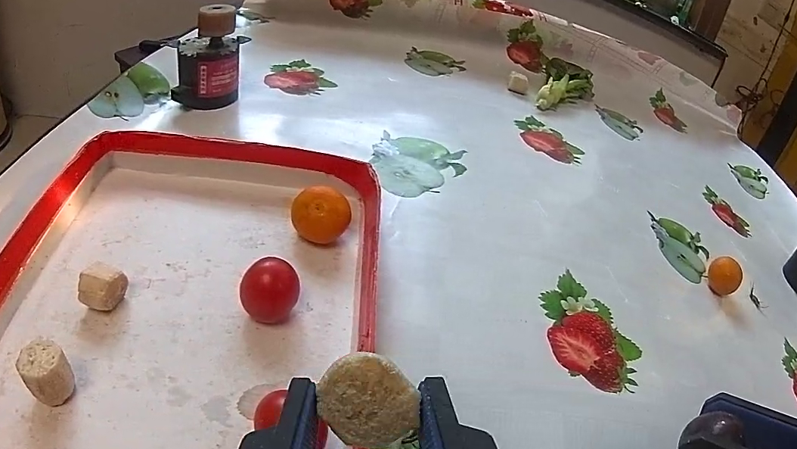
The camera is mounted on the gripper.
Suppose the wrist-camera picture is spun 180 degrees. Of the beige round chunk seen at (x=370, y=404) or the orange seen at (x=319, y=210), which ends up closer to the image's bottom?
The orange.
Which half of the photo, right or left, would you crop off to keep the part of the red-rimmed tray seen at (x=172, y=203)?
Right.
